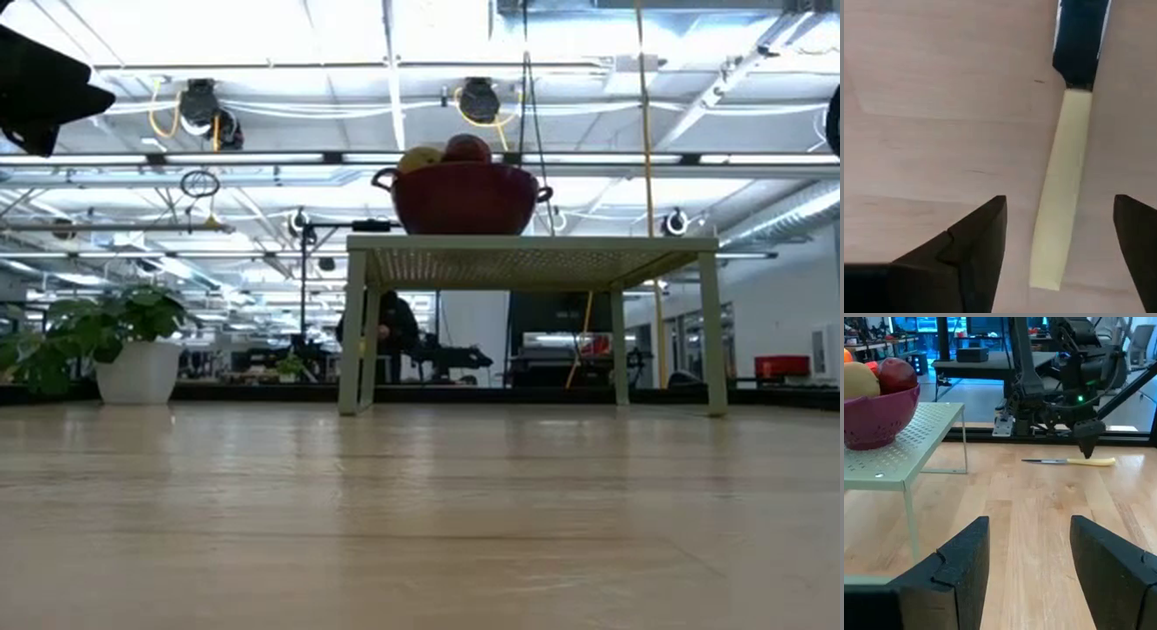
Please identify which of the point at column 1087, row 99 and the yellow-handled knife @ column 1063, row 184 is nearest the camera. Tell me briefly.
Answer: The point at column 1087, row 99, I think.
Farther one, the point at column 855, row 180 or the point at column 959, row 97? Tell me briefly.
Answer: It would be the point at column 855, row 180.
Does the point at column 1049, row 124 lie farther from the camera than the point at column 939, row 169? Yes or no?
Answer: No
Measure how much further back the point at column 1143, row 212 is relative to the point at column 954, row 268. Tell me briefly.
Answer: My estimate is 2.4 cm.
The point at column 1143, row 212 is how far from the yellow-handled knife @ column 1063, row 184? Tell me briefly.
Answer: I'd say 5.2 cm.
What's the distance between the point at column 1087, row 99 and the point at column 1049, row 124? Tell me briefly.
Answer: They're about 1.9 cm apart.
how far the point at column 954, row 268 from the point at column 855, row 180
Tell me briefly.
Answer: Estimated: 12.5 cm.
